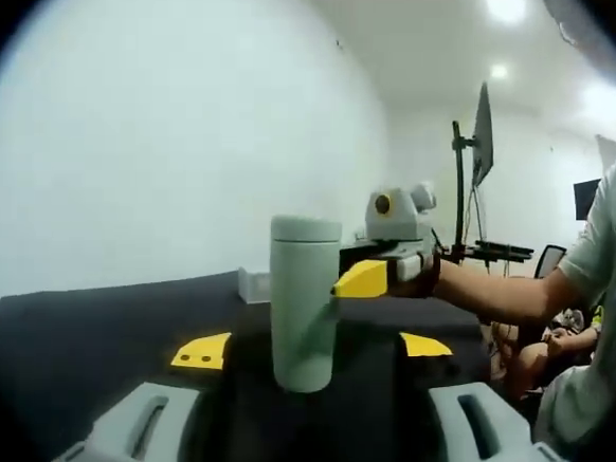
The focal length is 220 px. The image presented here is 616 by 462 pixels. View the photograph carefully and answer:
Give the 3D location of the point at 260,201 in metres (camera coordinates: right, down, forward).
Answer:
(-0.168, -0.107, 0.785)

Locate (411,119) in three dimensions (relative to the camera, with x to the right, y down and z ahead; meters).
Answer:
(1.190, -1.295, 2.163)

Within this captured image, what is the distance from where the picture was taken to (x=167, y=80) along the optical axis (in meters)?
0.421

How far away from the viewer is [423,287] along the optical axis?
0.844 feet

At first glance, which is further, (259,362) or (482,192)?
(482,192)

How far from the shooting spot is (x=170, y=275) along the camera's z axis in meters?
0.509

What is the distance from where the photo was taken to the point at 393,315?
36.8 centimetres

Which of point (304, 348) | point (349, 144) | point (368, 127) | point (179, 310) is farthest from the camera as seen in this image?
point (368, 127)

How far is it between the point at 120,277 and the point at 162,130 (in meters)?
0.384

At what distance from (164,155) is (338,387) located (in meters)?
0.605

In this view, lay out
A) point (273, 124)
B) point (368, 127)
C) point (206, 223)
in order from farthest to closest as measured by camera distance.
point (368, 127) → point (273, 124) → point (206, 223)

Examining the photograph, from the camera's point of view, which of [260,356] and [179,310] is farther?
[179,310]

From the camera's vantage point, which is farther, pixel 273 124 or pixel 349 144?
pixel 349 144

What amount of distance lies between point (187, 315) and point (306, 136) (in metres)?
0.911

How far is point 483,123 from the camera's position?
0.607 metres

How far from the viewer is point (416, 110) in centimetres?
209.9

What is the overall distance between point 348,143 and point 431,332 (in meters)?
1.319

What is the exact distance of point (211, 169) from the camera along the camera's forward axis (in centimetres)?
60.3

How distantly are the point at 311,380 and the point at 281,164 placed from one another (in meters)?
0.804

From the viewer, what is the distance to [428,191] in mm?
227

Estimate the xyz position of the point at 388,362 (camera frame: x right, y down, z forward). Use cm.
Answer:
(9.6, 15.5, 22.0)

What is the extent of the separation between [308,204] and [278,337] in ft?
2.889

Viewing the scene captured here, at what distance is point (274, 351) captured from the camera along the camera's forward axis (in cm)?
18.4
